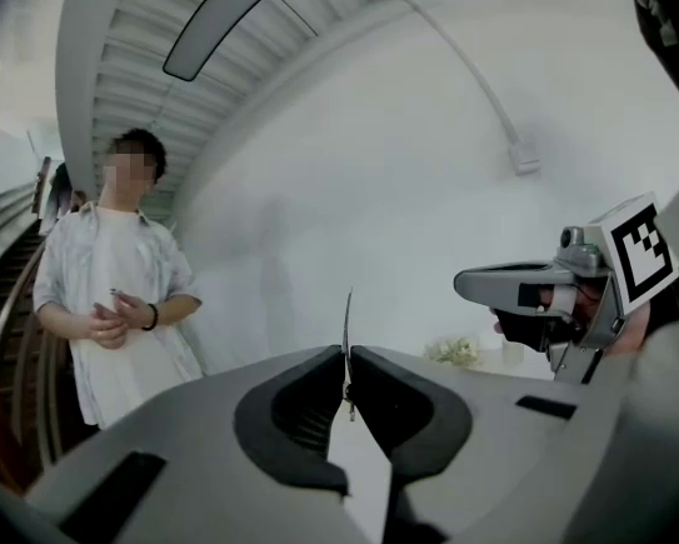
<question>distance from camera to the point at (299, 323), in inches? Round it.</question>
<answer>36 in.</answer>
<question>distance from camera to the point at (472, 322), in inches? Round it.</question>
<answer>21 in.</answer>
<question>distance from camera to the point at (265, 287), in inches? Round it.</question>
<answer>41 in.</answer>
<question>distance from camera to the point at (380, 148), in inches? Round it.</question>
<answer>24 in.</answer>
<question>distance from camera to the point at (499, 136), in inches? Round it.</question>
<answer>15 in.</answer>
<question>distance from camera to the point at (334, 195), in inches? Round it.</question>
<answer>29 in.</answer>
